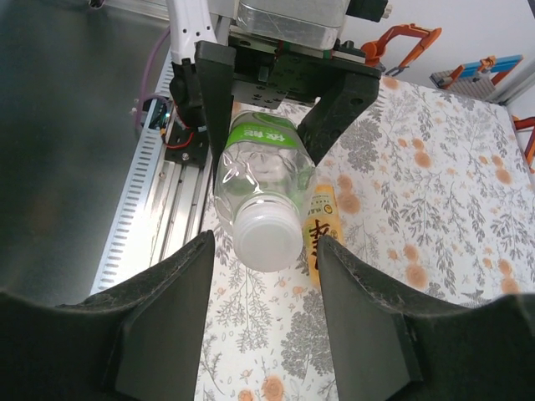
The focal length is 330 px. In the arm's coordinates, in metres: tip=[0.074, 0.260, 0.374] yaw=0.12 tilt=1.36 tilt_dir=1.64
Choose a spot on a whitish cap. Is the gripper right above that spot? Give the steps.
Whitish cap: pixel (267, 238)
Spot straight below the gripper: (265, 241)
Gap right in the picture ~ 0.001 m
Gap up in the picture ~ 0.001 m
Picture right, in the arm's axes = (cos(yaw), sin(yaw)) = (cos(0.12), sin(0.12)) = (0.993, 0.120)
Picture up, in the arm's axes = (-sin(yaw), cos(yaw)) = (-0.120, 0.993)
Move = gap right * picture right + gap up * picture up = 0.001 * (0.993, 0.120) + 0.001 * (-0.120, 0.993) = (0.001, 0.001) m
Goal = tip + move = (0.074, 0.260) + (0.001, 0.001) = (0.075, 0.261) m
Length of the move = sqrt(0.001**2 + 0.001**2) = 0.001 m
Lined up (within 0.02 m)? 0.001 < 0.02, so yes
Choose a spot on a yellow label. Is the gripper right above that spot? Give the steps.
Yellow label: pixel (322, 224)
Spot straight below the gripper: (265, 241)
Gap right in the picture ~ 0.157 m
Gap up in the picture ~ 0.150 m
Picture right, in the arm's axes = (cos(yaw), sin(yaw)) = (cos(0.12), sin(0.12)) = (0.993, 0.120)
Picture up, in the arm's axes = (-sin(yaw), cos(yaw)) = (-0.120, 0.993)
Move = gap right * picture right + gap up * picture up = 0.157 * (0.993, 0.120) + 0.150 * (-0.120, 0.993) = (0.138, 0.168) m
Goal = tip + move = (0.074, 0.260) + (0.138, 0.168) = (0.212, 0.428) m
Length of the move = sqrt(0.138**2 + 0.168**2) = 0.217 m
Lined up (within 0.02 m)? 0.217 >= 0.02, so no
